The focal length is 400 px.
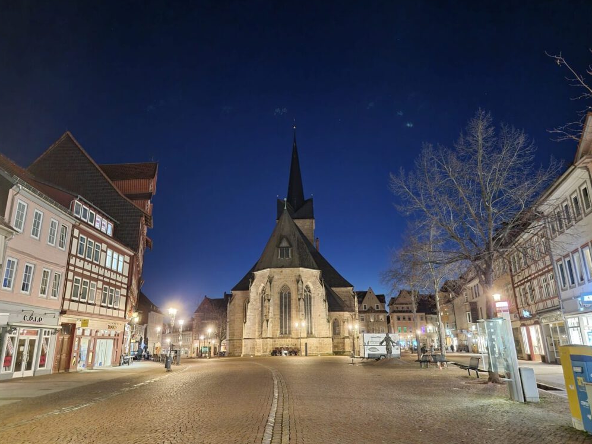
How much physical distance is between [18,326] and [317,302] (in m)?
36.5

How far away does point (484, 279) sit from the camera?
54.0 feet

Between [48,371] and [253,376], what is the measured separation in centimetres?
1240

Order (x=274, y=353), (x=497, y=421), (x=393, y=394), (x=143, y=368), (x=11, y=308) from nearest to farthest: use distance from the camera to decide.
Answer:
1. (x=497, y=421)
2. (x=393, y=394)
3. (x=11, y=308)
4. (x=143, y=368)
5. (x=274, y=353)

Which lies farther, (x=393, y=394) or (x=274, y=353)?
(x=274, y=353)

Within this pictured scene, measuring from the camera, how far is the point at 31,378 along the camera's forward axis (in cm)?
2066

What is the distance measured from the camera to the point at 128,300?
113 feet

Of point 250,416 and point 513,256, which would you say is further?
point 513,256

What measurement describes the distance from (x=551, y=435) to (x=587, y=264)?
17.8m

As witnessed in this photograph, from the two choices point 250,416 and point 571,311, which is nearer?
point 250,416

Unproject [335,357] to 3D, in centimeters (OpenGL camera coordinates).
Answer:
(446, -1535, -4545)

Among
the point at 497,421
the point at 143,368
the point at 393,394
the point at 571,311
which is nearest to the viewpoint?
the point at 497,421

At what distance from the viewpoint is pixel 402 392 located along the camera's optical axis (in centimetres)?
1396

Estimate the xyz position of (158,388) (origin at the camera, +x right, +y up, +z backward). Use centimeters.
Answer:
(-547, -662, -1590)

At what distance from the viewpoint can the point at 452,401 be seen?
11.7 metres

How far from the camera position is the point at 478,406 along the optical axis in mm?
10768

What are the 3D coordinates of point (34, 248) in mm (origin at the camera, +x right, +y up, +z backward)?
(-13935, -1413, -21336)

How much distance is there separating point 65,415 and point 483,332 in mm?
13304

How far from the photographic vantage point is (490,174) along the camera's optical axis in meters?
16.5

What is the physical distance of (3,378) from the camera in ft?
62.8

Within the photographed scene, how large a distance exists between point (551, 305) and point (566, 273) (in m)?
3.58

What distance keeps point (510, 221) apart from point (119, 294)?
28.7 metres

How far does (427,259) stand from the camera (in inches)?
746
